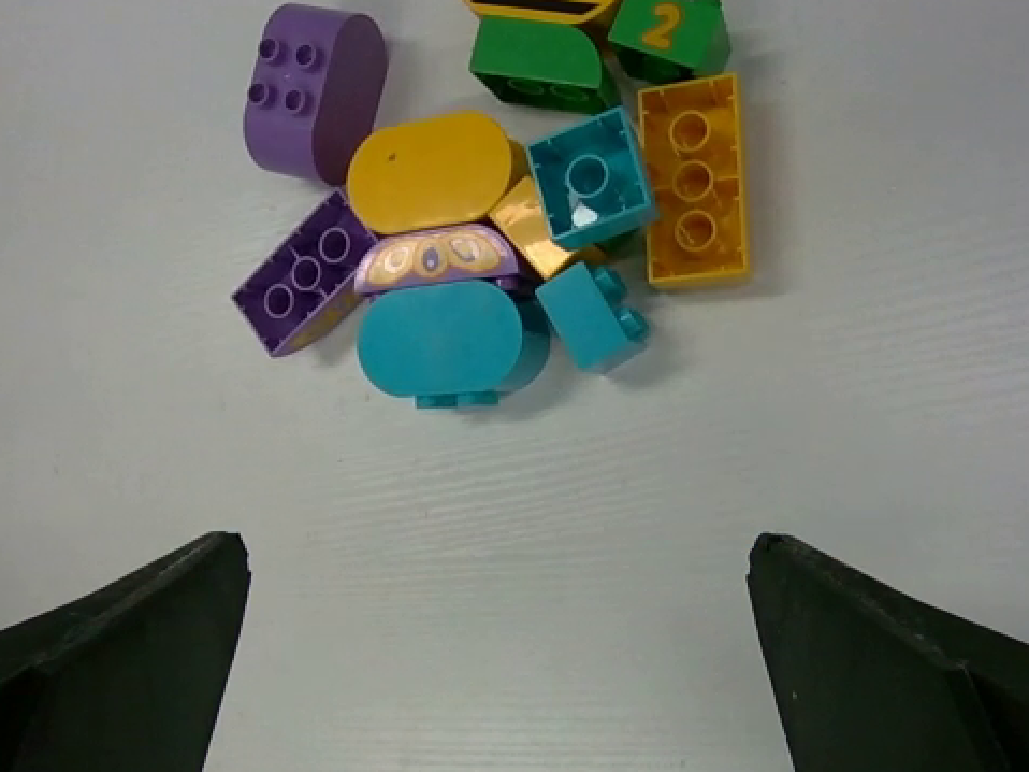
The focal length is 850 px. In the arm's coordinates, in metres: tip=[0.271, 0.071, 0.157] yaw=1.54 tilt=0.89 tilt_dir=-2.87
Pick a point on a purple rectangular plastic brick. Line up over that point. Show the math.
Purple rectangular plastic brick: at (321, 59)
Where the gripper would land: (657, 481)
Offset right in the picture ≈ -0.111 m
Offset up in the picture ≈ 0.150 m
Picture right, in the arm's axes = (cos(yaw), sin(yaw)) = (cos(1.54), sin(1.54)) = (0.031, 1.000)
Picture up, in the arm's axes = (-sin(yaw), cos(yaw)) = (-1.000, 0.031)
Move = offset right × picture right + offset up × picture up = -0.111 × (0.031, 1.000) + 0.150 × (-1.000, 0.031) = (-0.153, -0.106) m
New position = tip + move = (0.271, 0.071) + (-0.153, -0.106) = (0.118, -0.035) m
Distance to move = √((-0.153)² + (-0.106)²) = 0.186 m
Lined up to begin with (within 0.02 m)? 0.186 ≥ 0.02, so no
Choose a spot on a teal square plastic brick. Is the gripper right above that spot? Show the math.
Teal square plastic brick: at (589, 168)
Where the gripper would land: (657, 481)
Offset right in the picture ≈ -0.011 m
Offset up in the picture ≈ 0.097 m
Picture right, in the arm's axes = (cos(yaw), sin(yaw)) = (cos(1.54), sin(1.54)) = (0.031, 1.000)
Picture up, in the arm's axes = (-sin(yaw), cos(yaw)) = (-1.000, 0.031)
Move = offset right × picture right + offset up × picture up = -0.011 × (0.031, 1.000) + 0.097 × (-1.000, 0.031) = (-0.097, -0.008) m
New position = tip + move = (0.271, 0.071) + (-0.097, -0.008) = (0.174, 0.063) m
Distance to move = √((-0.097)² + (-0.008)²) = 0.097 m
Lined up (within 0.02 m)? 0.097 ≥ 0.02, so no
